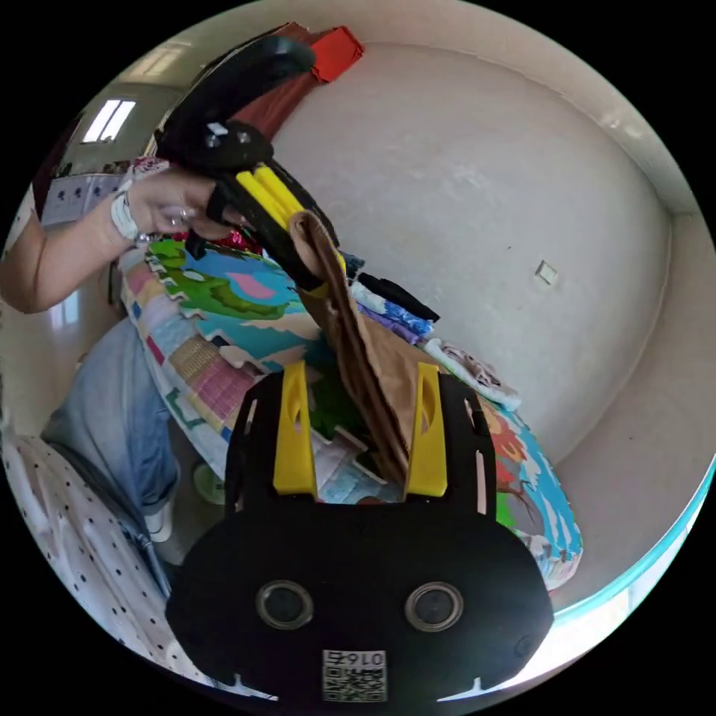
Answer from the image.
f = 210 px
the spot at pixel [486, 198] distance from viewpoint (centimeters) ... 86
the spot at pixel [436, 350] distance from viewpoint (centimeters) ... 86
the spot at pixel [473, 375] distance from viewpoint (centimeters) ... 82
the spot at pixel [255, 470] distance from viewpoint (centimeters) ... 6
